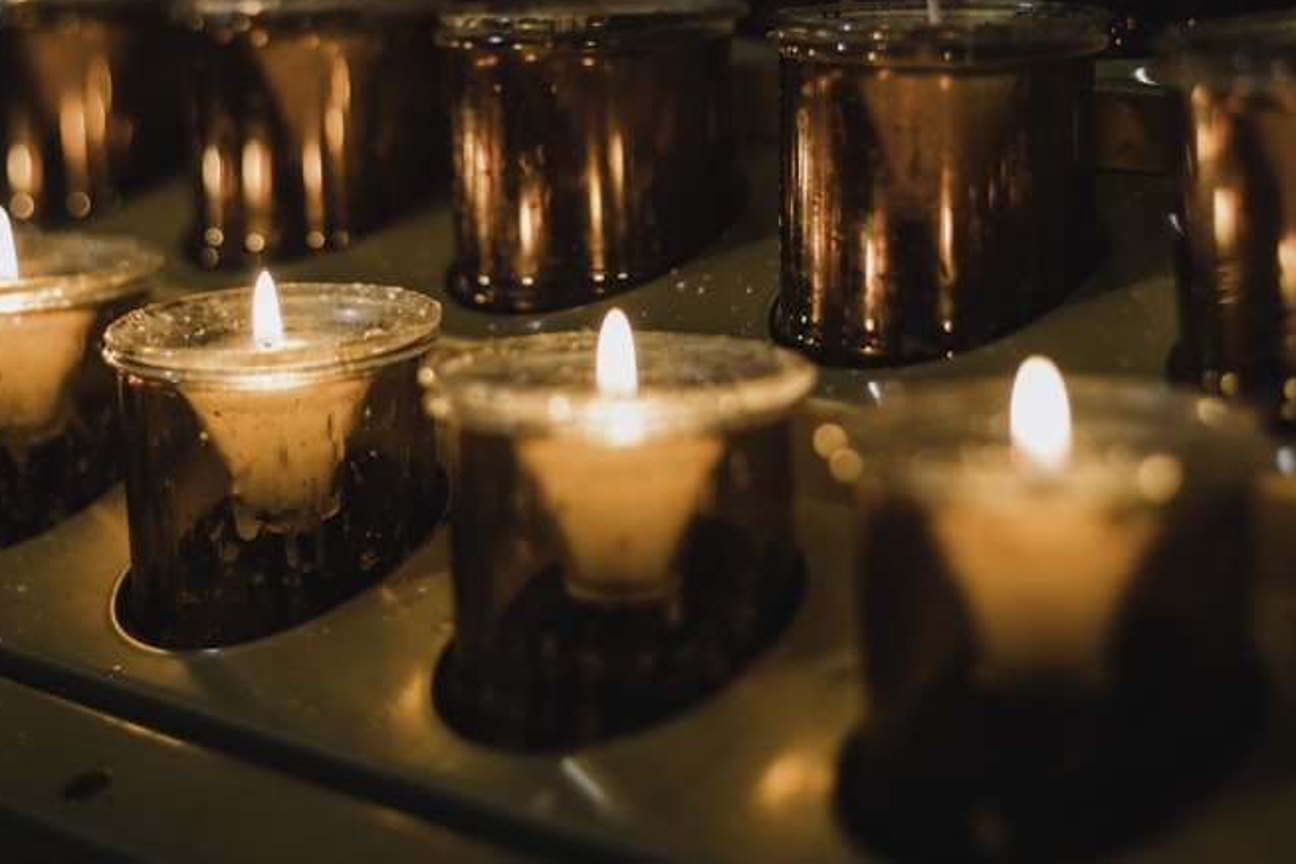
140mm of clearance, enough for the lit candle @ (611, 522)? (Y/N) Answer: Y.
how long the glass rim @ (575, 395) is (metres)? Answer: 0.06m.
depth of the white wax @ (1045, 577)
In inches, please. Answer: 17in.
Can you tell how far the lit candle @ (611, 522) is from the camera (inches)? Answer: 19in.
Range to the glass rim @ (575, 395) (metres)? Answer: 0.49m.
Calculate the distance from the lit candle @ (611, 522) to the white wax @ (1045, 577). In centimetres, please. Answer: 8cm.
